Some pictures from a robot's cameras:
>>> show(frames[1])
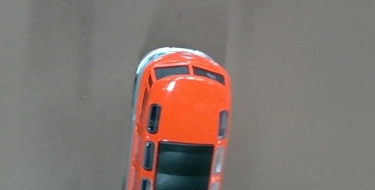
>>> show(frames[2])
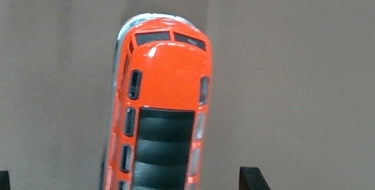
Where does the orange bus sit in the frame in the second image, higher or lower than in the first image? Higher.
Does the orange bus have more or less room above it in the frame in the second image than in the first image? Less.
